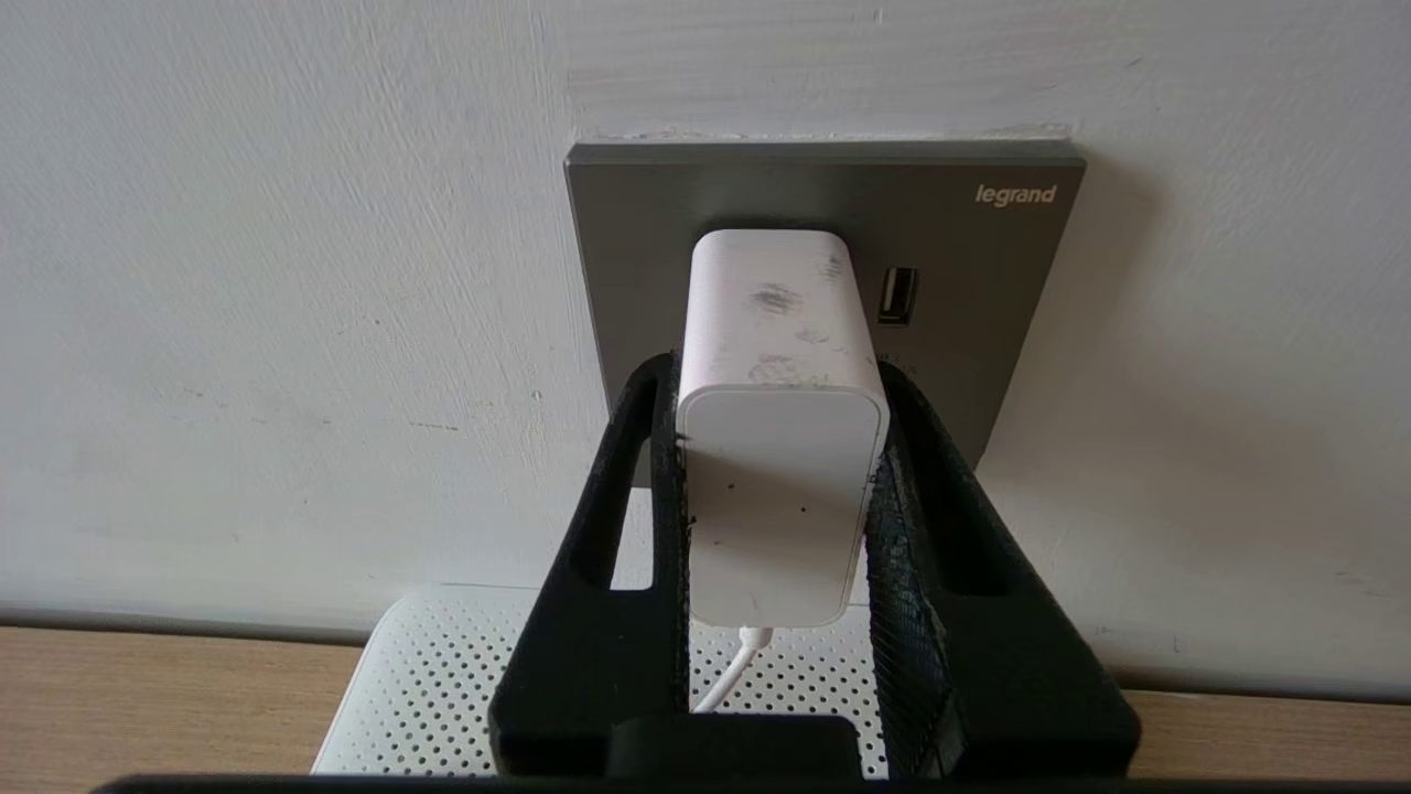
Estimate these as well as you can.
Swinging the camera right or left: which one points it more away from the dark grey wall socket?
left
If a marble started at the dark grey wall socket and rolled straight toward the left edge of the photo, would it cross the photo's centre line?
yes
